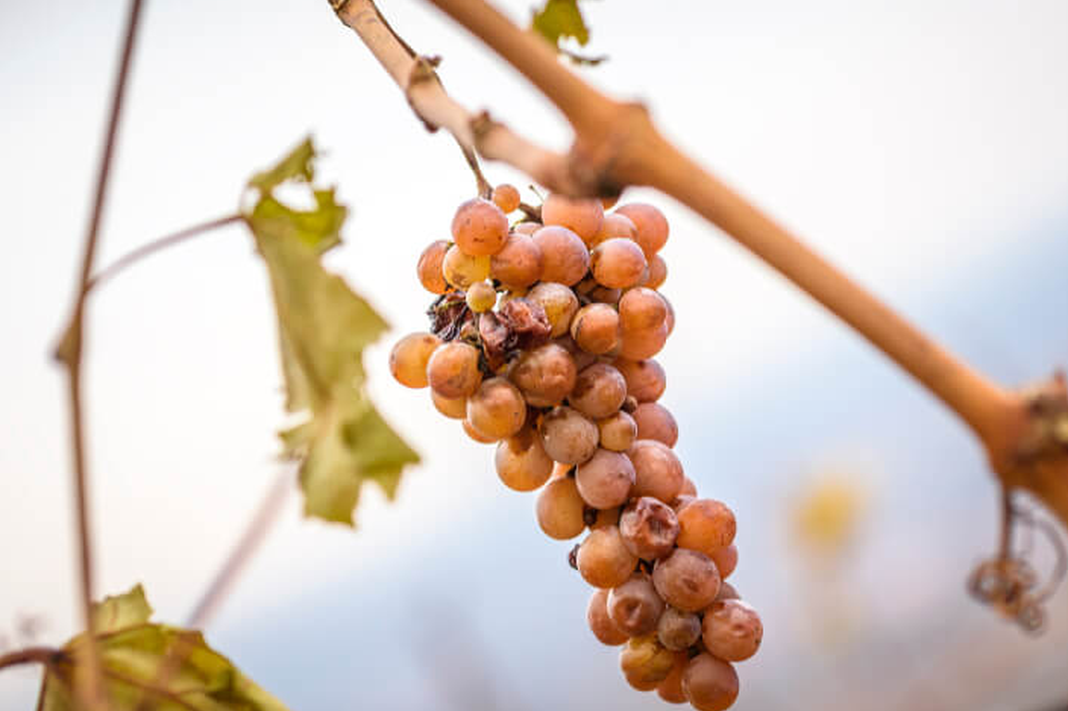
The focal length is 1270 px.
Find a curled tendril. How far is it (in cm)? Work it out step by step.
Position in the image: (1018, 569)
Opposite edges: (1017, 623), (1024, 502)
Span in pixels = sqrt((1024 - 1017)^2 + (623 - 502)^2) = 121 px
Actual span: about 3.6 cm
Distance = focal length * actual span / span in pixels = 1270 * 3.6 / 121 = 37.8 cm
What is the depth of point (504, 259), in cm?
27.3
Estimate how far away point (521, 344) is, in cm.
27.3
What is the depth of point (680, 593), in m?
0.285
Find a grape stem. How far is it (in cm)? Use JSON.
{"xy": [427, 79], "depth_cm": 24.6}
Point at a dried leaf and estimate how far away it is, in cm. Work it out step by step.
Position in the image: (323, 346)
Opposite edges: (284, 158), (351, 522)
Span in pixels = sqrt((351 - 284)^2 + (522 - 158)^2) = 370 px
Actual span: about 8.8 cm
Distance = focal length * actual span / span in pixels = 1270 * 8.8 / 370 = 30.2 cm
